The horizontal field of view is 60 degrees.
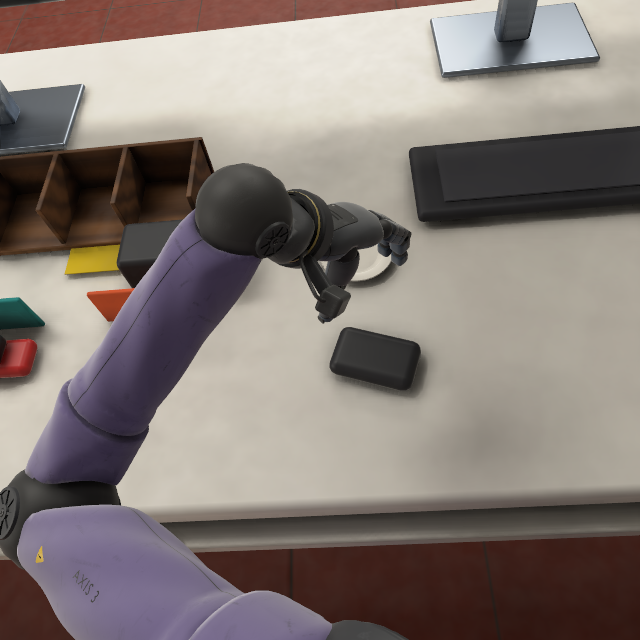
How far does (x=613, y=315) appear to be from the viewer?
2.409 feet

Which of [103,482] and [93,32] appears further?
[93,32]

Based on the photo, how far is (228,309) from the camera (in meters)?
0.426

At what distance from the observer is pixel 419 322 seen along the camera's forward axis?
759 mm

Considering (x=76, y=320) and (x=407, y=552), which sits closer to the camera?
(x=76, y=320)

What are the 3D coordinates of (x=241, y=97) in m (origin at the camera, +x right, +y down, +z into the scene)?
(-0.148, -0.419, 1.052)

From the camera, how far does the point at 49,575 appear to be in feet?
1.216

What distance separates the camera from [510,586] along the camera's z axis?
1.237 metres

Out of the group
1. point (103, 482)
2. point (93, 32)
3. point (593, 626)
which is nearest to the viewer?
point (103, 482)

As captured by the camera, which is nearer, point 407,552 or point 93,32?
point 407,552

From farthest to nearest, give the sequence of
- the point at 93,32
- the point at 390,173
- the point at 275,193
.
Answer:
the point at 93,32 > the point at 390,173 > the point at 275,193

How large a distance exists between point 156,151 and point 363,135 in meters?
0.347

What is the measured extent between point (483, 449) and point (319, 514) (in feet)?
0.690

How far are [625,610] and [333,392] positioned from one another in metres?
0.950

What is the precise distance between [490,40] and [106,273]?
0.810 m

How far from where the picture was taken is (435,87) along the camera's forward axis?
3.311 ft

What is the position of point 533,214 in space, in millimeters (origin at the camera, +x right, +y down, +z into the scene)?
(319, -158, 835)

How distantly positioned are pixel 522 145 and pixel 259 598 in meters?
0.786

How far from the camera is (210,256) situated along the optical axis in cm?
39.1

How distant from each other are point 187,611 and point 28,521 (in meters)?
0.174

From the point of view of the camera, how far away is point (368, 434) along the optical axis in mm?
685

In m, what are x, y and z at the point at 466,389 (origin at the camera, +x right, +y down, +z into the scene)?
(0.184, 0.087, 0.702)

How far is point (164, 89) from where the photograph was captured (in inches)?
42.92
